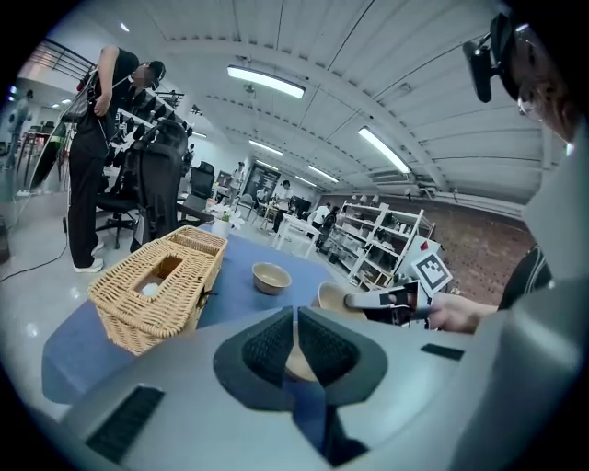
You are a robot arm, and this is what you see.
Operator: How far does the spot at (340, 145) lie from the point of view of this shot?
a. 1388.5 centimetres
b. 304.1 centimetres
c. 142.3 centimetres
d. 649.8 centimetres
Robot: b. 304.1 centimetres
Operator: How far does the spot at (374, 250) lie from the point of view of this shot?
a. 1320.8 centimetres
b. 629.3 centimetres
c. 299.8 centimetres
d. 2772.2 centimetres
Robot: c. 299.8 centimetres
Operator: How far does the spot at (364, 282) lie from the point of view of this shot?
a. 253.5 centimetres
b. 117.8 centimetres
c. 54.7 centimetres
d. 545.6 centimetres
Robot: a. 253.5 centimetres
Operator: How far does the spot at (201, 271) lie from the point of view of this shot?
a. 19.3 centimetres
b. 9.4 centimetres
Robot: a. 19.3 centimetres
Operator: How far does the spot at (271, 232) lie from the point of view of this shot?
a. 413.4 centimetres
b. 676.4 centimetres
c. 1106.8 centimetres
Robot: a. 413.4 centimetres
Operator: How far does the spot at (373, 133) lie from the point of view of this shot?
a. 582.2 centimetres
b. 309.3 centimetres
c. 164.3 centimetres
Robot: c. 164.3 centimetres
